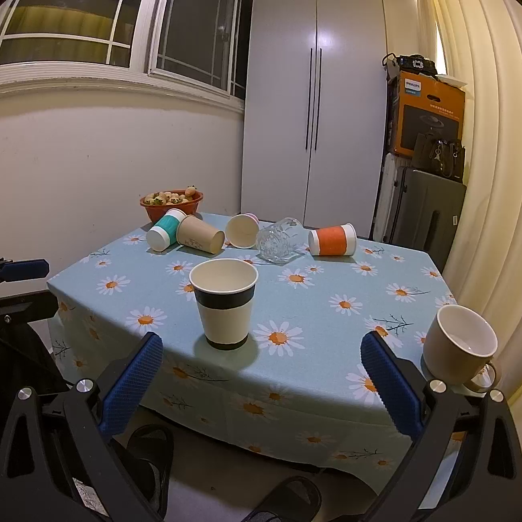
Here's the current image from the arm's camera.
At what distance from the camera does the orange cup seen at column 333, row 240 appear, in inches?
19.4 inches.

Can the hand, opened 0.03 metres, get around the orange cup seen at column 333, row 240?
No.

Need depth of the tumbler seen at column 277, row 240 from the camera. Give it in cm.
47.5 centimetres.

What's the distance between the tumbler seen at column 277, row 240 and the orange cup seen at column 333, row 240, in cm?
11.9 centimetres.

